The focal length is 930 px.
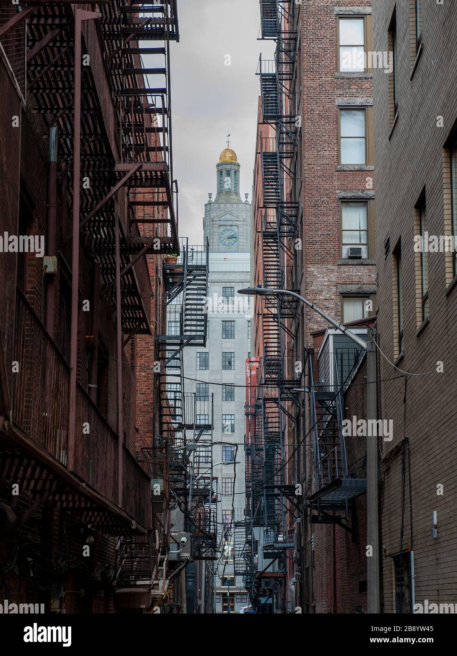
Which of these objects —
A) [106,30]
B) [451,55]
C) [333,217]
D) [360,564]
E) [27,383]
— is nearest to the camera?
[27,383]

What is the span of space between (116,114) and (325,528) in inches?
661

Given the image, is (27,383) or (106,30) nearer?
(27,383)

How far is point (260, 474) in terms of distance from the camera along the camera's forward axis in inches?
2203

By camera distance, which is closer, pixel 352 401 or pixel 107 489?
pixel 107 489

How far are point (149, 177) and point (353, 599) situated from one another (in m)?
12.7

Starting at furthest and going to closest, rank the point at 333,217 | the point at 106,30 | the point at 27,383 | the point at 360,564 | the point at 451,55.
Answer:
the point at 333,217 > the point at 360,564 > the point at 106,30 > the point at 451,55 > the point at 27,383

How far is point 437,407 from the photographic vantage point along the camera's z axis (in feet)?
44.6

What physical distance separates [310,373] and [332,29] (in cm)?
1379

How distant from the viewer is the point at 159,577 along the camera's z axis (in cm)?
2362

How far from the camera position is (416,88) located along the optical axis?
1555 centimetres

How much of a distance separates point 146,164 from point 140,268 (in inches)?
224

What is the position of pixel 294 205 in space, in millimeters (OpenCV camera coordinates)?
(2675, -4942, 37531)

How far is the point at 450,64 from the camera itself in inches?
503

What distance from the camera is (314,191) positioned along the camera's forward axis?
33750mm

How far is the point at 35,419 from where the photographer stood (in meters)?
8.65

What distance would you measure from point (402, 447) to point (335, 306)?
16.6m

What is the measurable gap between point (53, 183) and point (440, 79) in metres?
5.74

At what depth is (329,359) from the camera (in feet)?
94.7

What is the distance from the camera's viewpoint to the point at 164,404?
37281 millimetres

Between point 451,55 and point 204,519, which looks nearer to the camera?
point 451,55

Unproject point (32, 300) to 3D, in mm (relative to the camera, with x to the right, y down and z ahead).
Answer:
(-2592, -365, 12328)

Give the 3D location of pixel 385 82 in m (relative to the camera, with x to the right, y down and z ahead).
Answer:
(3.22, -5.03, 19.14)
